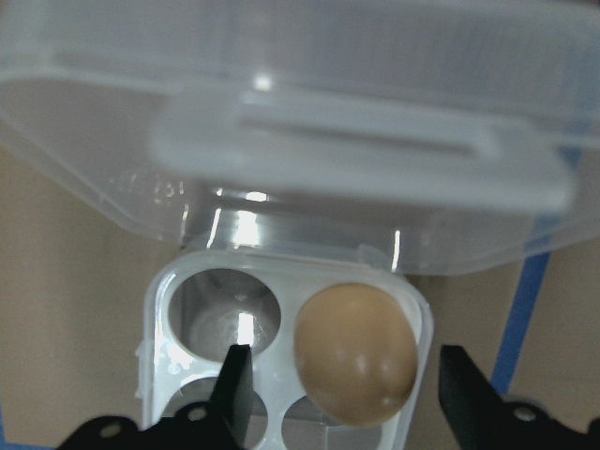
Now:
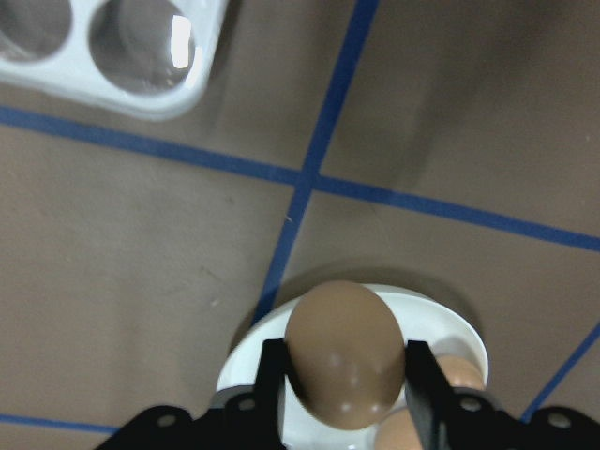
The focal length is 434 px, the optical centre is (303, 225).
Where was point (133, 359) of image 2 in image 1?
out of view
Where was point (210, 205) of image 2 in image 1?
out of view
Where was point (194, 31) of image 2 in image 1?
hidden
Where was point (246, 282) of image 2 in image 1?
out of view
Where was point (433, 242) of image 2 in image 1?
out of view
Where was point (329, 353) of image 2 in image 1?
moved
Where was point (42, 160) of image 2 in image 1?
out of view
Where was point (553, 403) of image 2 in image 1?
out of view
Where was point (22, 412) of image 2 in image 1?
out of view
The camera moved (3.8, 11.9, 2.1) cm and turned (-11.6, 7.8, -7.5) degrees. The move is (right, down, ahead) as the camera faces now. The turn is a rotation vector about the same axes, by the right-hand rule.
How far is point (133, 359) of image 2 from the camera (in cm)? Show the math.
In image 1: out of view, so can't triangulate
Depth by eye: about 28.9 cm
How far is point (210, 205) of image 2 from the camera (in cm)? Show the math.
In image 1: out of view, so can't triangulate
Depth by eye: about 23.7 cm
